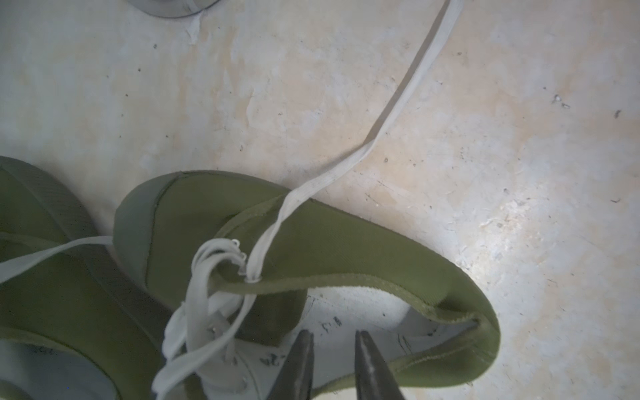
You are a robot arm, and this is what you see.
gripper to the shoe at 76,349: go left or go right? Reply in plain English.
Compared with the jaws, the shoe at 76,349 is off to the left.

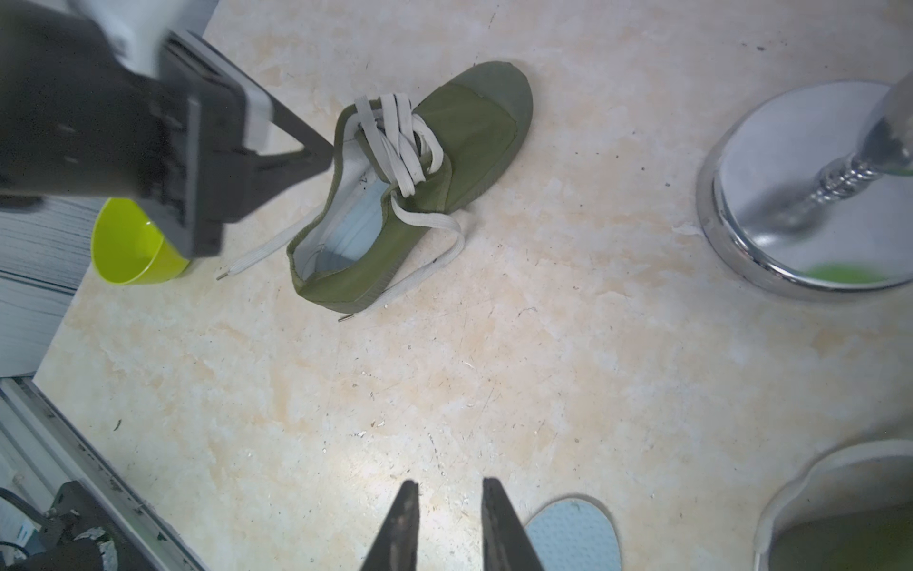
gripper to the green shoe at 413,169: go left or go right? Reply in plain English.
Compared with the jaws, the green shoe at 413,169 is off to the left.

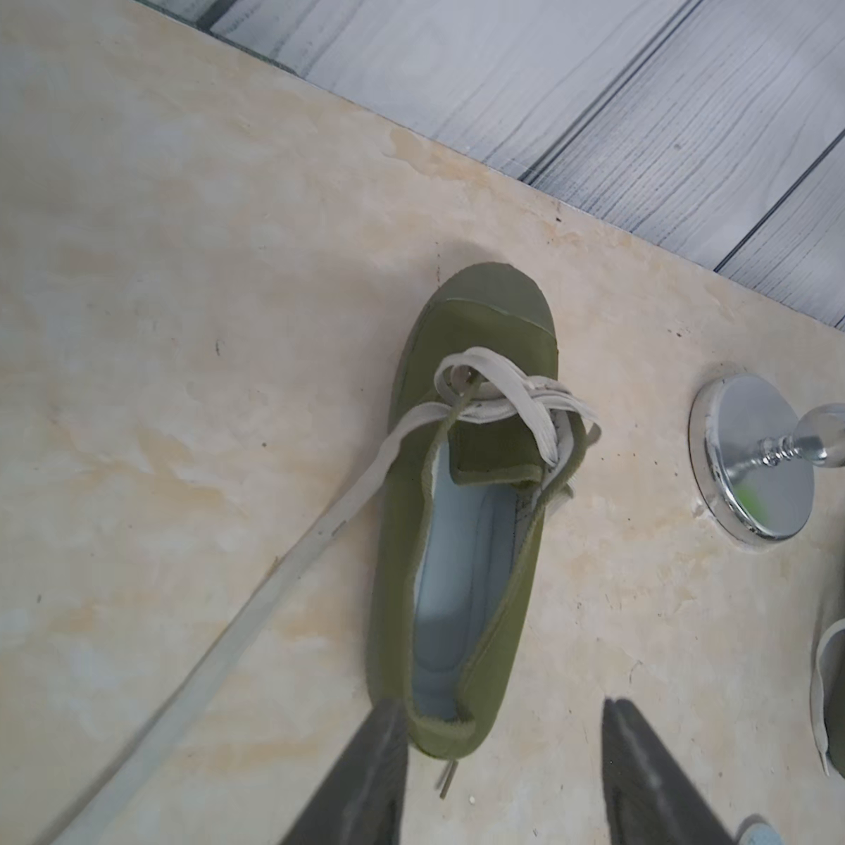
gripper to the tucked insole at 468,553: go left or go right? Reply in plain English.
Compared with the jaws, the tucked insole at 468,553 is off to the left.

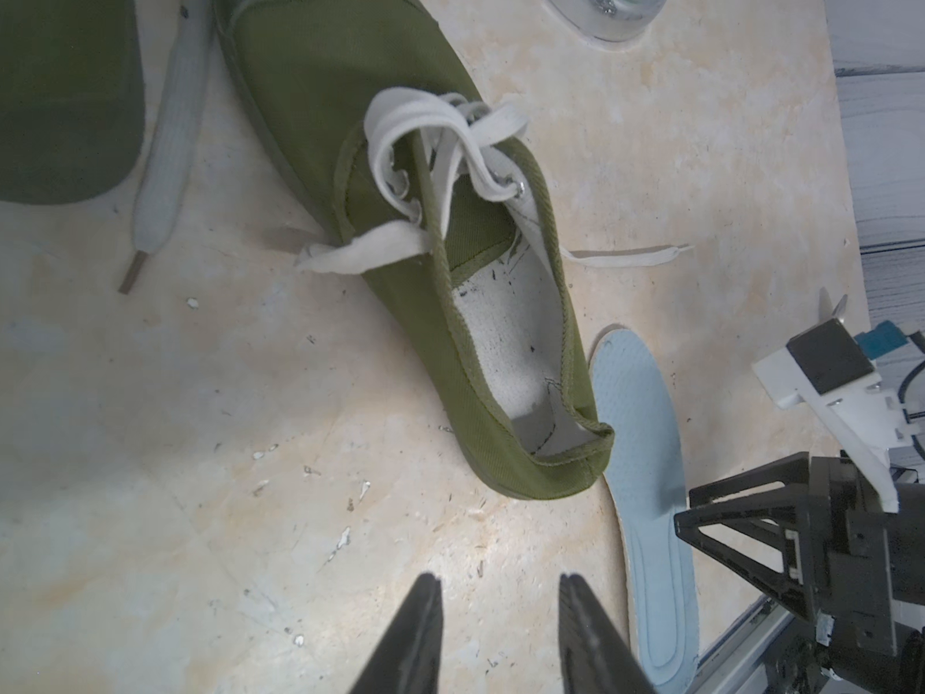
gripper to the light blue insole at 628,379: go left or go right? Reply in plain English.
Compared with the jaws, the light blue insole at 628,379 is off to the right.

